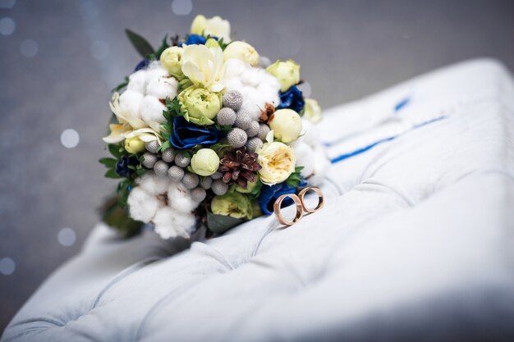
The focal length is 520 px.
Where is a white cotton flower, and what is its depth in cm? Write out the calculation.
Location: (254, 89)
Edge pixels: (234, 76), (277, 104)
Apparent size = √((277 - 234)² + (104 - 76)²) = 51 px
True size ≈ 3.9 cm
Depth = focal length × true size / apparent size = 520 × 3.9 / 51 = 39.8 cm
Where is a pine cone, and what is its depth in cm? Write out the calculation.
Location: (239, 166)
Edge pixels: (218, 171), (256, 161)
Apparent size = √((256 - 218)² + (171 - 161)²) = 39 px
True size ≈ 2.8 cm
Depth = focal length × true size / apparent size = 520 × 2.8 / 39 = 37.3 cm
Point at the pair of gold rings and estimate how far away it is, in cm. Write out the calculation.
Location: (298, 204)
Edge pixels: (275, 215), (322, 193)
Apparent size = √((322 - 275)² + (215 - 193)²) = 52 px
True size ≈ 3.7 cm
Depth = focal length × true size / apparent size = 520 × 3.7 / 52 = 37.0 cm
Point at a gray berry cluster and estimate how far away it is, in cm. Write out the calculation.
Location: (181, 171)
Edge pixels: (144, 147), (224, 193)
Apparent size = √((224 - 144)² + (193 - 147)²) = 92 px
True size ≈ 6.6 cm
Depth = focal length × true size / apparent size = 520 × 6.6 / 92 = 37.3 cm
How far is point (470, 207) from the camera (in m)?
0.277
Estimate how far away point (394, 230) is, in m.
0.282
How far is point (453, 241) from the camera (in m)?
0.262
